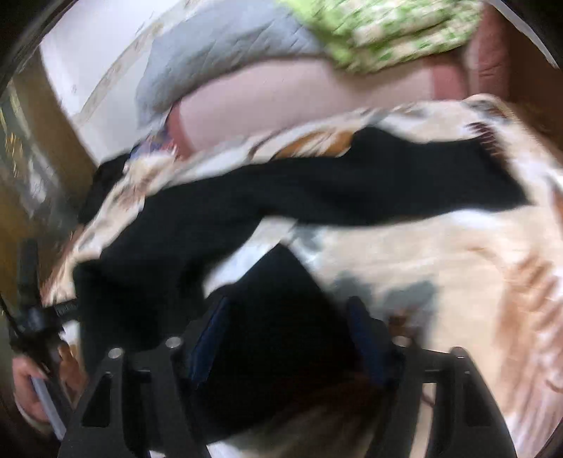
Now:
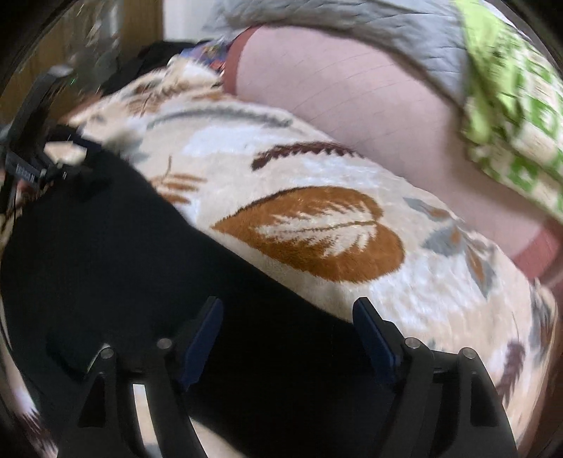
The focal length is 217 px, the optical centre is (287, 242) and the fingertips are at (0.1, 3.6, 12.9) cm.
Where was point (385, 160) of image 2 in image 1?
[318, 114]
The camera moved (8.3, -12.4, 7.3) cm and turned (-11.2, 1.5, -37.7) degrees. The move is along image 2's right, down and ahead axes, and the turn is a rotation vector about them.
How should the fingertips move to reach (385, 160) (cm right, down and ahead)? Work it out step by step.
In image 1: (318, 114)
Lens distortion: too large to triangulate
Depth ≈ 28.1 cm
Right of the camera ≈ 14.5 cm
Down from the camera ≈ -12.1 cm
From the fingertips = (right, down, depth) - fingertips = (14.5, -12.1, 28.1) - (0.1, 3.6, 12.9) = (14.4, -15.7, 15.2) cm
Between the fingers? no
